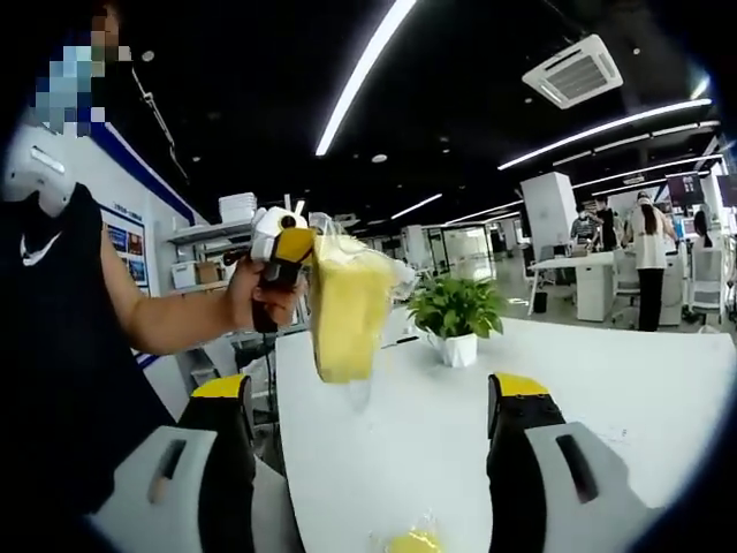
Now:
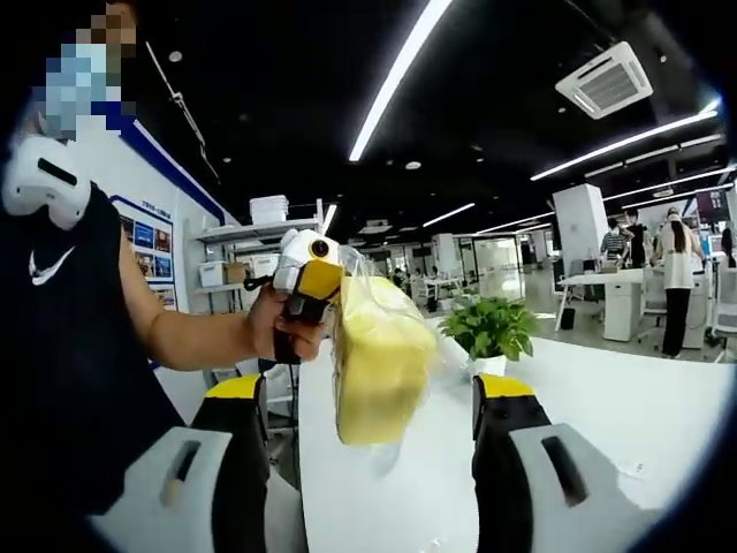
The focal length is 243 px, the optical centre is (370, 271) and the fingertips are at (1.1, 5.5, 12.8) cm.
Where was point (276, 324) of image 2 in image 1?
[254, 295]
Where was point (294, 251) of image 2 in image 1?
[265, 227]
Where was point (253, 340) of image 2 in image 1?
[233, 313]
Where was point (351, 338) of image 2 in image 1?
[324, 270]
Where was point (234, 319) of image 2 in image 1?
[212, 297]
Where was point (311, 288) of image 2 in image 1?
[286, 253]
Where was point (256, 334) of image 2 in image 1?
[235, 307]
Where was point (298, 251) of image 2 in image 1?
[269, 227]
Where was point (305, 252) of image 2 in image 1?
[275, 227]
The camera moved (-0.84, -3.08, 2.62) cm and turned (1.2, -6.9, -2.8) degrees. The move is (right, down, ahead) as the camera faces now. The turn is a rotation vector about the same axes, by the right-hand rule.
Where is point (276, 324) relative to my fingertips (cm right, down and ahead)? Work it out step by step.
Match in image 1: (254, 295)
Lens distortion: small
Without the rotation = (254, 295) rotated by (-1.2, 6.9, 2.8) degrees = (287, 294)
Parallax in y = 294 - 324 = -30 px
Pixels from centre = 294 - 271 = 23 px
Depth = (focal length * move down - pixels from centre * move ahead) / parallax = (243 * (-3.08) - 23 * 2.62) / (-30) = (-748.44 - 60.26) / (-30) = -808.7 / (-30) = 27.0 cm
Right of the camera: about -11.1 cm
Down from the camera: about 6.2 cm
From the fingertips = (right, down, depth) - fingertips = (-11.1, 6.2, 27.0) - (1.1, 5.5, 12.8) = (-12.2, 0.7, 14.2) cm
Would closing now pinch that exact spot? no
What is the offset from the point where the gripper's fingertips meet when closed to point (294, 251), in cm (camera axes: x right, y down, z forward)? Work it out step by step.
Match in image 1: (265, 227)
Lens distortion: too large to triangulate
Depth: about 27.4 cm
Right of the camera: about -8.9 cm
Down from the camera: about -2.3 cm
From the fingertips = (right, down, depth) - fingertips = (-8.9, -2.3, 27.4) - (1.1, 5.5, 12.8) = (-10.0, -7.8, 14.6) cm
Would closing now pinch that exact spot? no
